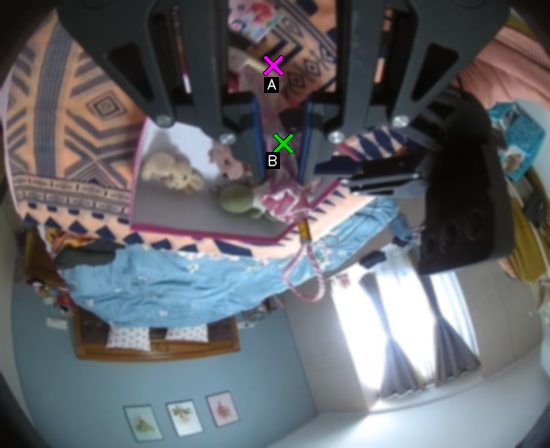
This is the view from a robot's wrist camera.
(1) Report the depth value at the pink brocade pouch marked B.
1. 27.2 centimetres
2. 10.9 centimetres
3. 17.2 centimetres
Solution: 2. 10.9 centimetres
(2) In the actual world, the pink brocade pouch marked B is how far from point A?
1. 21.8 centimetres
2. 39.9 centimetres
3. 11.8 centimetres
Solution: 1. 21.8 centimetres
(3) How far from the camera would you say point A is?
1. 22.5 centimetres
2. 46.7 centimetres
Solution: 1. 22.5 centimetres
